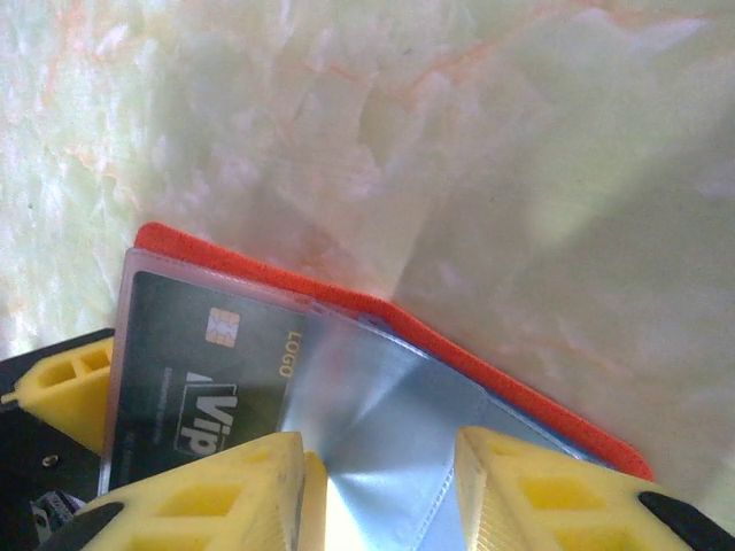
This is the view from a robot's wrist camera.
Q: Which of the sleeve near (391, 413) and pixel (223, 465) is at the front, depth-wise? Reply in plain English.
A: Looking at the sleeve near (391, 413) and pixel (223, 465), what sits nearer the lens is pixel (223, 465).
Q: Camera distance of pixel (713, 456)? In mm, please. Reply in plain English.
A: Pixel (713, 456) appears at a camera distance of 84 millimetres.
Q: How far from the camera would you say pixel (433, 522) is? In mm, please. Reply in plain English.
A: Pixel (433, 522) lies at roughly 114 millimetres from the camera.
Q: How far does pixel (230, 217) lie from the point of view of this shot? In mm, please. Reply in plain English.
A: In this image, the depth of pixel (230, 217) is roughly 163 millimetres.
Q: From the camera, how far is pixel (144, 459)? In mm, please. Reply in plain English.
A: The distance between the lens and pixel (144, 459) is 137 millimetres.
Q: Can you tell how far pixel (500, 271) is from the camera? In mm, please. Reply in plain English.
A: Pixel (500, 271) sits 105 millimetres from the camera.
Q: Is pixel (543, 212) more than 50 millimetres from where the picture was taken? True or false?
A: true
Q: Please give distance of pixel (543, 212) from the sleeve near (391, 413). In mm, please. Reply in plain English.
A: Straight-line distance, pixel (543, 212) to the sleeve near (391, 413): 63 millimetres.
